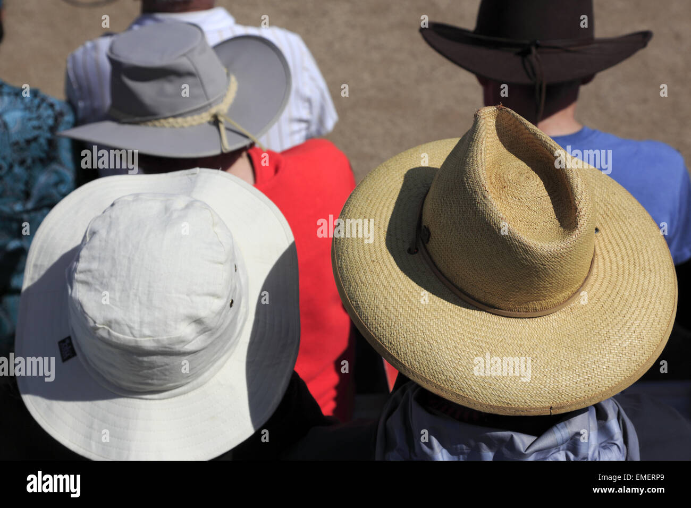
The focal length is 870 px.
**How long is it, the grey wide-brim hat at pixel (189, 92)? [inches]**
13.1 inches, roughly.

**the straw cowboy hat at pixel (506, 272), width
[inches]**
roughly 14.0 inches

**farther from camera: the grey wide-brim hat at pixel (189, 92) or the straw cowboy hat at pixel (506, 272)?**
It would be the grey wide-brim hat.

